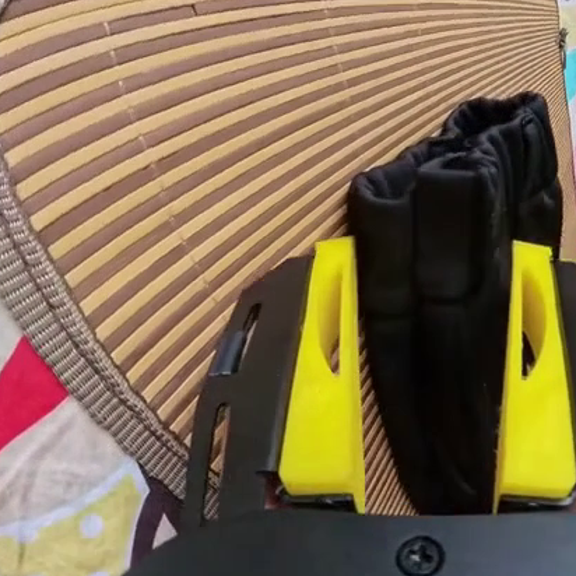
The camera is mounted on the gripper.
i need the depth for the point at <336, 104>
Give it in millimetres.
~166 mm
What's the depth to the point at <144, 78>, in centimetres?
~10.8 cm
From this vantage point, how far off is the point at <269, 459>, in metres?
~0.074 m
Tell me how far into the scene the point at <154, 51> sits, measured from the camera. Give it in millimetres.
~108 mm
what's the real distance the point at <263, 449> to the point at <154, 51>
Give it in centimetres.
~11.1 cm
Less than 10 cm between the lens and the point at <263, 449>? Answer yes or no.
Yes
